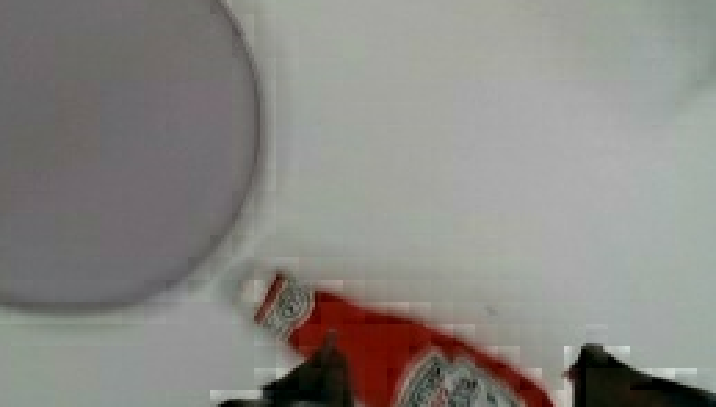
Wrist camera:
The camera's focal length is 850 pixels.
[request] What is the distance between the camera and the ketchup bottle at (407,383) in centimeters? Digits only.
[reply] 49.6
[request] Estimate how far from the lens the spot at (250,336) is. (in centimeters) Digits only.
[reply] 51.4
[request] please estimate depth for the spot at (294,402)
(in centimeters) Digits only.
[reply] 13.1
